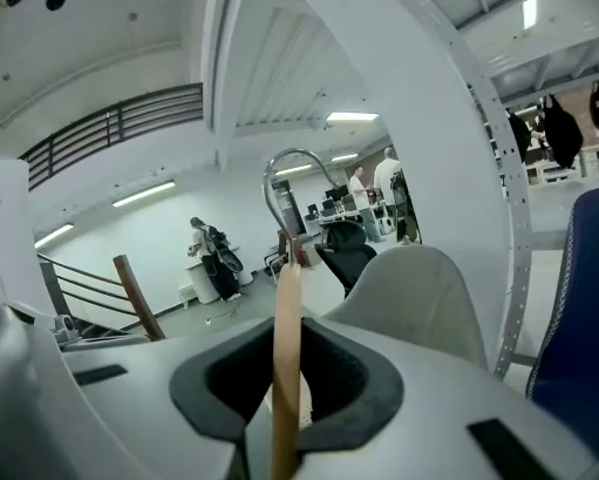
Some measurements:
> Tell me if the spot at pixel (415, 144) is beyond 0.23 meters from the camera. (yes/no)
Yes
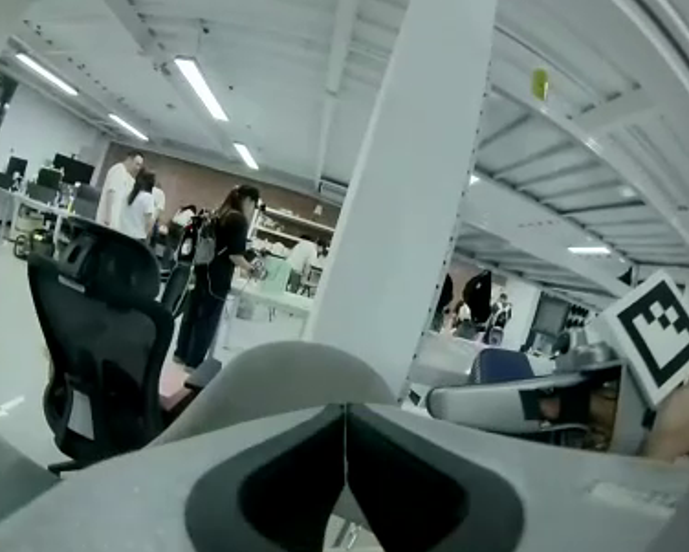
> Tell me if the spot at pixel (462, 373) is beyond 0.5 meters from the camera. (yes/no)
Yes
